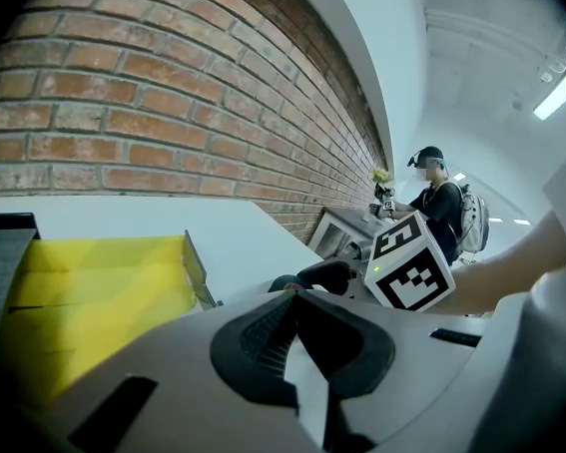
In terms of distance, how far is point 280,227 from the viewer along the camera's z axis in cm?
42.5

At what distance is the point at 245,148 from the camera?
1.310 feet

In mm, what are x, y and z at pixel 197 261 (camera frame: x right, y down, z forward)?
(-95, 40, 155)

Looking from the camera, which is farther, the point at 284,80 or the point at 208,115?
the point at 284,80

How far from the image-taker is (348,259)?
8.27 inches

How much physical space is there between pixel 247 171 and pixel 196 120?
0.679ft

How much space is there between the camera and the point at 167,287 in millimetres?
154

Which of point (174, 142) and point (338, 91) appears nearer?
point (174, 142)

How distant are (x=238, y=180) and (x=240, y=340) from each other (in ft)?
1.485

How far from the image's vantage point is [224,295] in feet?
0.605

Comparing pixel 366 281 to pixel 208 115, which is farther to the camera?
pixel 208 115

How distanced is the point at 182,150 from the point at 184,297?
1.040 ft

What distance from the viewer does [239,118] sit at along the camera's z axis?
0.335 metres

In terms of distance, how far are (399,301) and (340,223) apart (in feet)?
2.717

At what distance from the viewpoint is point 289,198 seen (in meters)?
0.668

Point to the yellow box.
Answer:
(93, 291)

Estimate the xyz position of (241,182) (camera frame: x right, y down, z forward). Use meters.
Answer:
(-0.133, -0.139, 0.456)

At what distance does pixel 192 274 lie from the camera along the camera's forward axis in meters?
0.171
